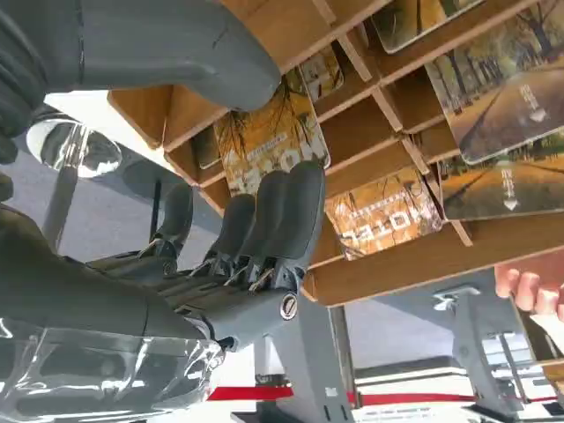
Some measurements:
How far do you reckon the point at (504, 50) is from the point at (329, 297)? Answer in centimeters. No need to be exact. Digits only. 16
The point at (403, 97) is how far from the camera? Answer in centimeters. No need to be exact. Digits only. 18
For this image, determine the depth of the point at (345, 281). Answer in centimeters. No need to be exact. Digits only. 25
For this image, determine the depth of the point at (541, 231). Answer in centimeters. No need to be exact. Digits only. 20
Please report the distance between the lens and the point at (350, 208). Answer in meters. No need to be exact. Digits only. 0.22
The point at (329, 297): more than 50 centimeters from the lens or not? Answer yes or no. No
